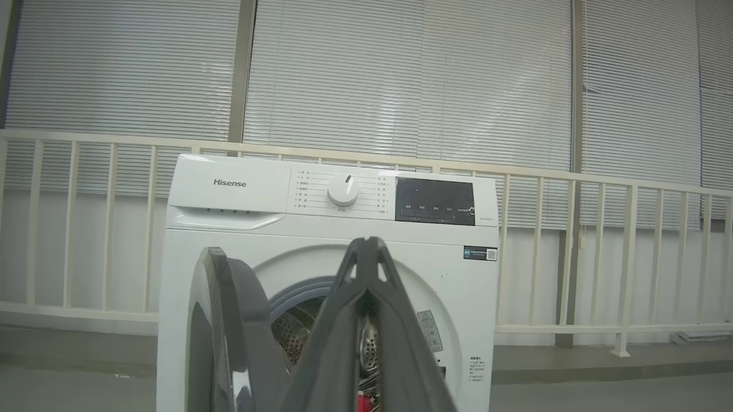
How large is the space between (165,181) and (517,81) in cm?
189.7

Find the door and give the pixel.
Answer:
(229,320)

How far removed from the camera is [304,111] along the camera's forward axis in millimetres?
1451

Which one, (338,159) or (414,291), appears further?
(338,159)

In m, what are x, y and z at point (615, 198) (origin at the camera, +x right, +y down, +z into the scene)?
(1.424, -0.139, 1.555)

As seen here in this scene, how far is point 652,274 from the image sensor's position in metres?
1.558

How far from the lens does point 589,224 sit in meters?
1.585

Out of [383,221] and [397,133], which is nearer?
[383,221]

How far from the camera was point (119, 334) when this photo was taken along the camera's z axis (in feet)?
4.365

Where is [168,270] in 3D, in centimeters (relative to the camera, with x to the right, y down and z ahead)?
(-34.2, 8.4, 46.8)

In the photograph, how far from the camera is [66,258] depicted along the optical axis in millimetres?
1184

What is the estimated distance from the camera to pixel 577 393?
1269 millimetres

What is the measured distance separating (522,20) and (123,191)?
2.296 m

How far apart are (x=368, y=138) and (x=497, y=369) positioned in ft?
4.430

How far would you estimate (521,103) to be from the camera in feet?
5.133

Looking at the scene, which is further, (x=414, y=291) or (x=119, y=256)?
(x=119, y=256)

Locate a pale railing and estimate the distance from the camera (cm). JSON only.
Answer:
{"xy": [601, 258], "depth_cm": 158.4}

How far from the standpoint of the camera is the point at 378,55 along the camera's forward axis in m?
1.481

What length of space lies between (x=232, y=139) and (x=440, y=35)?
4.112 ft
